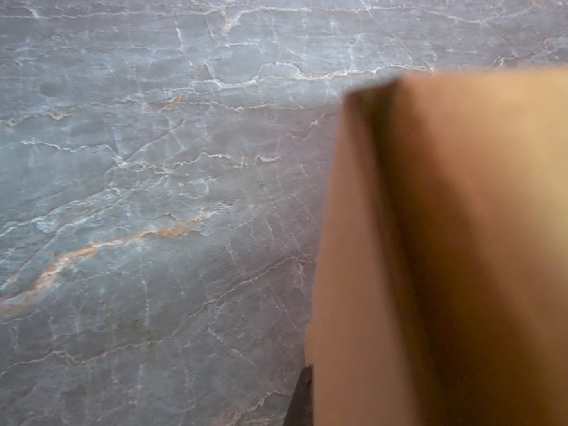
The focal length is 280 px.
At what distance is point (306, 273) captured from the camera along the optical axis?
154 millimetres

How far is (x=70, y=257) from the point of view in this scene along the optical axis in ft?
0.534

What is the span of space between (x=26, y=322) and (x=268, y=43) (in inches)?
8.68

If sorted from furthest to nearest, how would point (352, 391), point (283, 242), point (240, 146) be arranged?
point (240, 146) → point (283, 242) → point (352, 391)

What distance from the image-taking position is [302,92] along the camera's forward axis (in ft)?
0.677

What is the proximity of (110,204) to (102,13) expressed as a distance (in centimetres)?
15.6

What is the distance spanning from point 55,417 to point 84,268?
62 mm

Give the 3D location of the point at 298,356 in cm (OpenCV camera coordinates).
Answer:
(0.8, 6.8, 13.9)

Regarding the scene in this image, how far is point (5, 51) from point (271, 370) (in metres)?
0.265

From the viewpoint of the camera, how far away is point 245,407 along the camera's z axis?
5.16 inches

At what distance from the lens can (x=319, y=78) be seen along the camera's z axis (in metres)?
0.212

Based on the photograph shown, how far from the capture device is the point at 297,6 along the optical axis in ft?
0.801

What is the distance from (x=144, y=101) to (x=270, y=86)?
8.5cm

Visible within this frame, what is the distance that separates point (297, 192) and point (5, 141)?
0.577 ft

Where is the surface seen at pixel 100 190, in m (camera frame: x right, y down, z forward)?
(-0.104, -0.012, 0.178)

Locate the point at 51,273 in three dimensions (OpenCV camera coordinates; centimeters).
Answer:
(-11.7, 3.0, 16.0)

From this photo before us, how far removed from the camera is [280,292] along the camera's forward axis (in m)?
0.151

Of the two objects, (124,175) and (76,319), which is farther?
(124,175)

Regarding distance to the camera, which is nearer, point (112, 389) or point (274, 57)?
point (112, 389)

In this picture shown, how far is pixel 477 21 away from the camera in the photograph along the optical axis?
0.241 metres

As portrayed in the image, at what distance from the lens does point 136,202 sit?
174 mm

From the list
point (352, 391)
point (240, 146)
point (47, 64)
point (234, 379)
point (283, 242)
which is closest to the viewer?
point (352, 391)

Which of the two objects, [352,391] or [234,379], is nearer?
[352,391]
